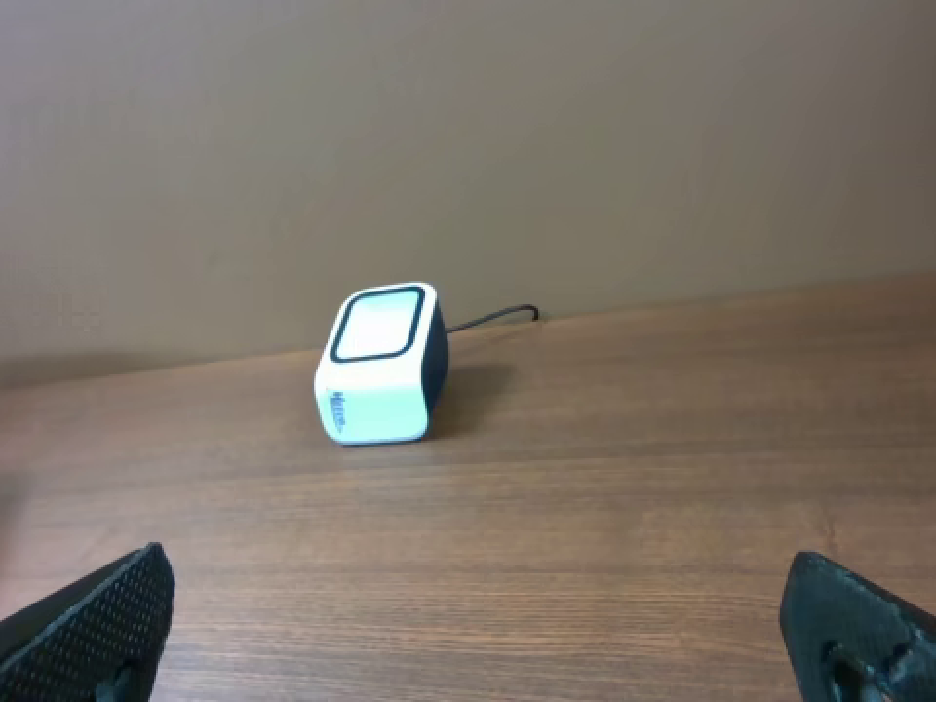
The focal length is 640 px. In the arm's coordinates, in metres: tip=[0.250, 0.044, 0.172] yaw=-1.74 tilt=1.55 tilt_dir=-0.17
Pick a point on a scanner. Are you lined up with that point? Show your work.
Scanner: at (379, 365)
Where the gripper would land if it went straight down: below the image
Error right in the image: about -0.103 m
Error up in the image: about 0.355 m
Image right, in the arm's axes = (cos(yaw), sin(yaw)) = (cos(-1.74), sin(-1.74)) = (-0.168, -0.986)
Image up, in the arm's axes = (-sin(yaw), cos(yaw)) = (0.986, -0.168)
Move = error right * image right + error up * image up = -0.103 * (-0.168, -0.986) + 0.355 * (0.986, -0.168) = (0.367, 0.042) m
New position = tip + move = (0.250, 0.044) + (0.367, 0.042) = (0.617, 0.086) m
Length of the move = sqrt(0.367^2 + 0.042^2) = 0.369 m
Lined up (within 0.02 m)? 0.369 >= 0.02, so no
